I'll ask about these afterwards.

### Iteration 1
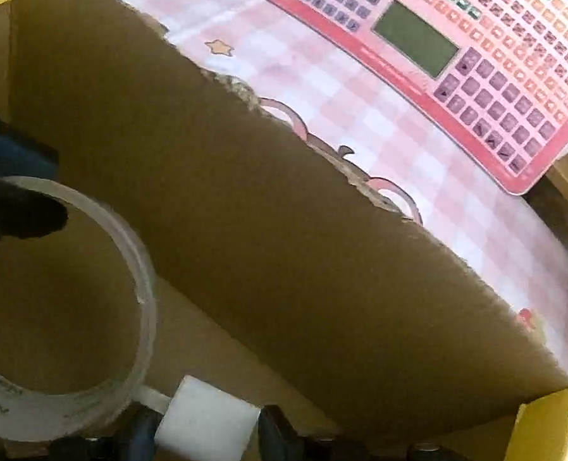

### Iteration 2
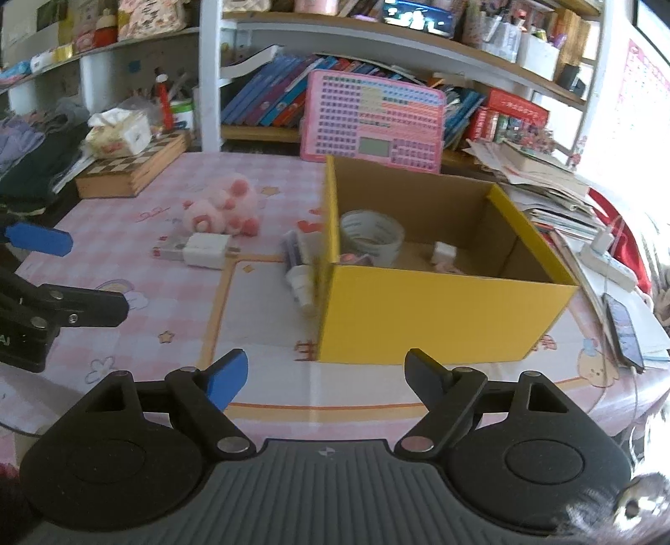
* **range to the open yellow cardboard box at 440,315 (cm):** 23.8
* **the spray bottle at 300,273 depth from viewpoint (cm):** 33.0
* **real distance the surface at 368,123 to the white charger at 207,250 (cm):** 47.1
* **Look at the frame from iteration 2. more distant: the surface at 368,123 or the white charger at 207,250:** surface at 368,123
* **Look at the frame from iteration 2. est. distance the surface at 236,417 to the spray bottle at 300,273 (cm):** 16.1
